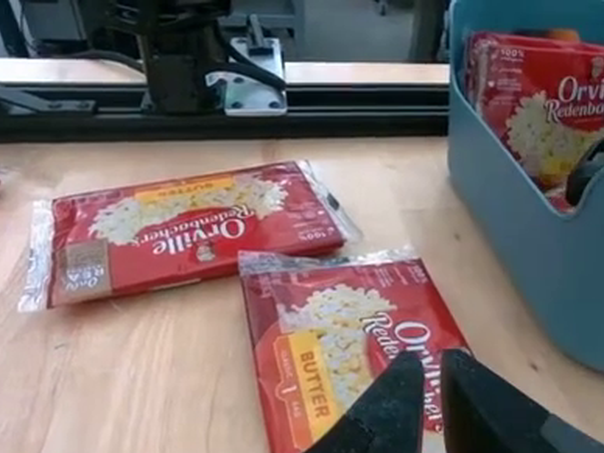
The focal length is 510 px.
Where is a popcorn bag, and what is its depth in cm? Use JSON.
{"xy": [129, 240], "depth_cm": 28.2}
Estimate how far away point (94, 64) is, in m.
0.489
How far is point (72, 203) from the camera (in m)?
0.308
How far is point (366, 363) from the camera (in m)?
0.228
